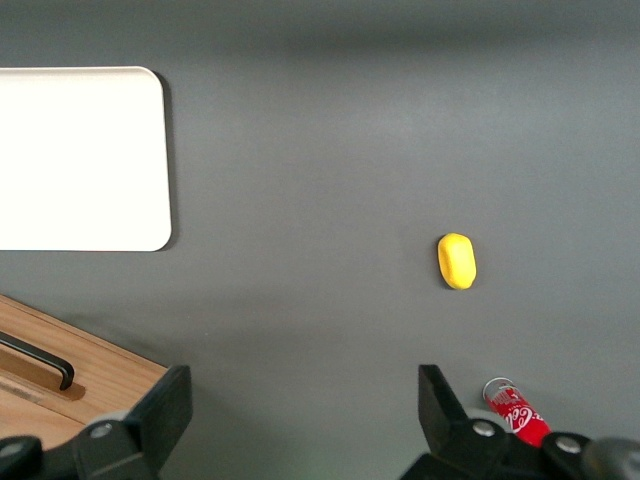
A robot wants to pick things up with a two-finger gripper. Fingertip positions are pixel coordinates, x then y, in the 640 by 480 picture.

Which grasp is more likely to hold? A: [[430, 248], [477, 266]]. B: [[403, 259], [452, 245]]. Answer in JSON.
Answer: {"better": "A", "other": "finger_hits_object"}

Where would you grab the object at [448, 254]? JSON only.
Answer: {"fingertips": [[432, 264], [475, 254]]}

